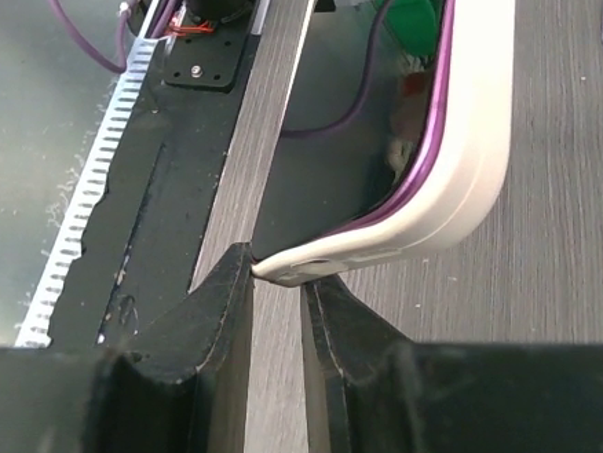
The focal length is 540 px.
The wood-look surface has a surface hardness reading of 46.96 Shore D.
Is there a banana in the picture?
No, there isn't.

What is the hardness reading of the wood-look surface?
Its hardness reading is 46.96 Shore D.

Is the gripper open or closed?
It is nearly closed, with a small gap between its finger tips.

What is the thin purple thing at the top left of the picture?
A purple cable.

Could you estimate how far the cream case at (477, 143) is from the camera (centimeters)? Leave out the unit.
7.5

